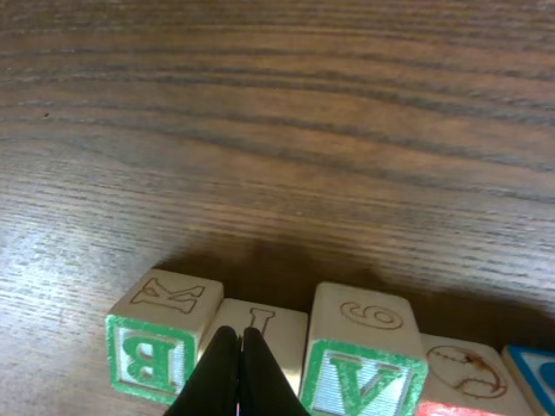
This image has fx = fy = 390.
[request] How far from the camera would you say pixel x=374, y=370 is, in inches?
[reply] 4.1
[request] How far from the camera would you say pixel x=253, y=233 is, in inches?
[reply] 5.1
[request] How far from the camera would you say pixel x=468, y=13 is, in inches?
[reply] 4.0
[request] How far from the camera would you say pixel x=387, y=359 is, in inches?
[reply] 4.1
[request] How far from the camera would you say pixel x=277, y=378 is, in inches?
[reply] 2.7
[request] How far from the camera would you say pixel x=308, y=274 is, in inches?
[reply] 5.2
